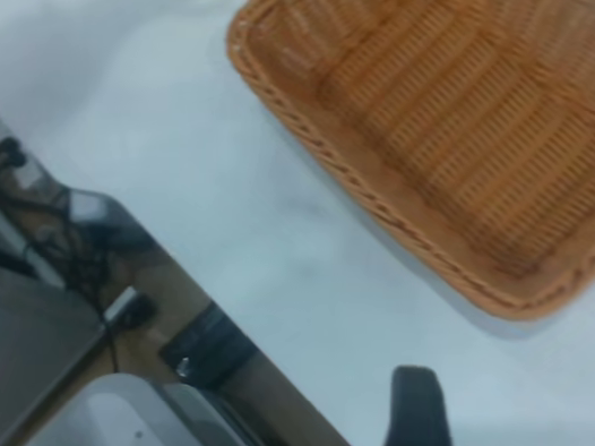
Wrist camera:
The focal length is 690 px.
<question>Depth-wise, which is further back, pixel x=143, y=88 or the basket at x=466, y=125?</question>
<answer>pixel x=143, y=88</answer>
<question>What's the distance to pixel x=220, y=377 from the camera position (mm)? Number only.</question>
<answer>1396</answer>
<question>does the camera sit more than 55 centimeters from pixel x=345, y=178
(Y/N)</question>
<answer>N</answer>
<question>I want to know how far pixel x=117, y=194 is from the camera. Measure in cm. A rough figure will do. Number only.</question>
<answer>58</answer>
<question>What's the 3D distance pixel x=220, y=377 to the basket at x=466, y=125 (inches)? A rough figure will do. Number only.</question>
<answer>40</answer>
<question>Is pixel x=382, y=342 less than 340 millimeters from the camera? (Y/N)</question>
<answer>N</answer>
